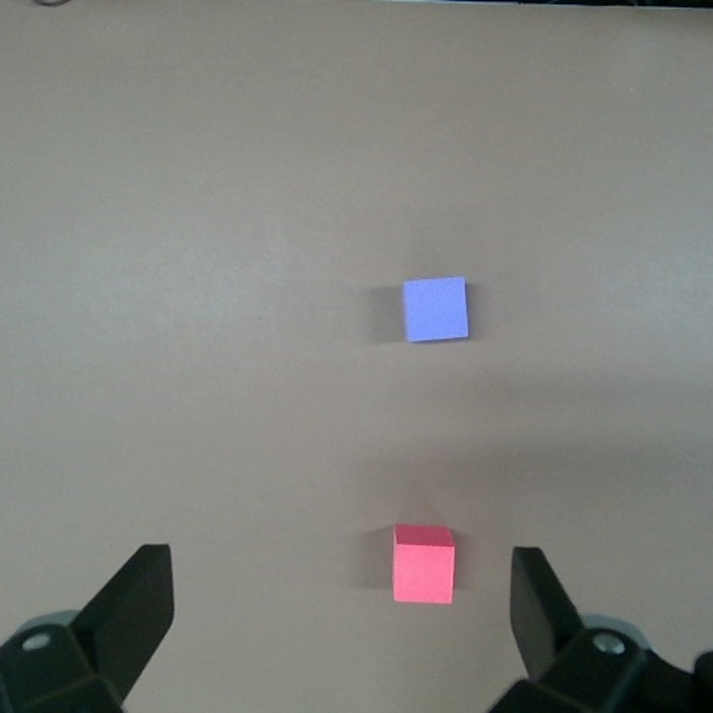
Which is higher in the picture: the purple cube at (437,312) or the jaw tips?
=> The purple cube at (437,312) is higher in the picture.
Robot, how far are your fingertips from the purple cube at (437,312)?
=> 43.5 cm away.
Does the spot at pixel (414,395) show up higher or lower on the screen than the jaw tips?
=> The spot at pixel (414,395) is higher in the image.
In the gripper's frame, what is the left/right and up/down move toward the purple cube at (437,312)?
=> Move 7.0 cm to the right and 7.6 cm up.
